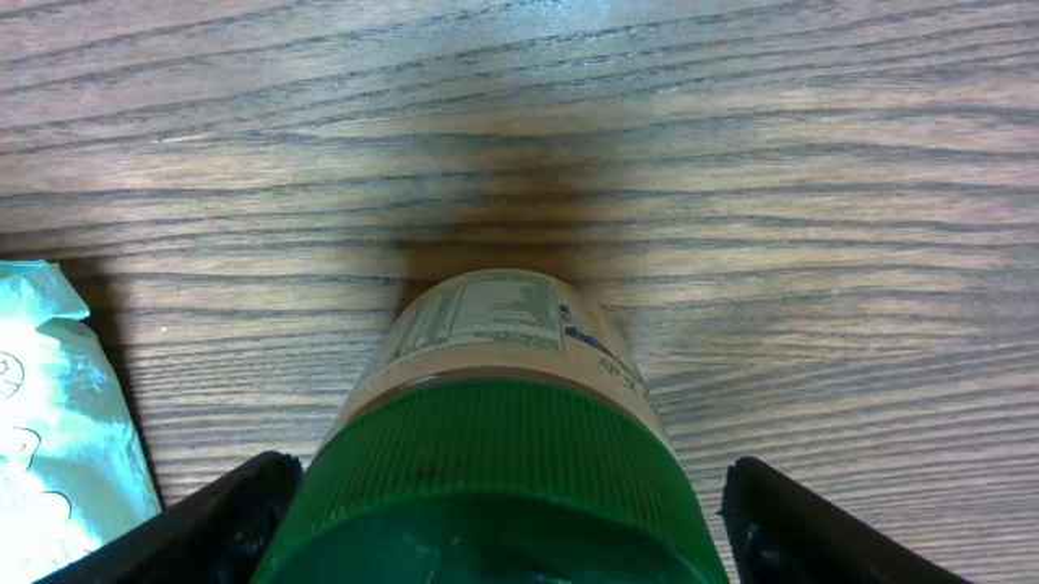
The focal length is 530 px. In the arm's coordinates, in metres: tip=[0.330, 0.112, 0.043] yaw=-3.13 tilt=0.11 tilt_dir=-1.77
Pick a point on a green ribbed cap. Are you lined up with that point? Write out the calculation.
Green ribbed cap: pixel (474, 437)
Spot straight below the gripper: (511, 360)
Gap right in the picture ≈ -0.005 m
Gap up in the picture ≈ 0.024 m, after correcting for the viewing angle (in raw pixels, the point is below the landing spot)
Picture right, in the arm's axes = (cos(yaw), sin(yaw)) = (cos(-3.13), sin(-3.13)) = (-1.000, -0.012)
Picture up, in the arm's axes = (-sin(yaw), cos(yaw)) = (0.012, -1.000)
Move = gap right · picture right + gap up · picture up = -0.005 · (-1.000, -0.012) + 0.024 · (0.012, -1.000) = (0.005, -0.024) m
New position = tip + move = (0.330, 0.112) + (0.005, -0.024) = (0.335, 0.088) m
Length of the move = √(0.005² + (-0.024)²) = 0.025 m
Lined up (within 0.02 m)? 0.025 ≥ 0.02, so no
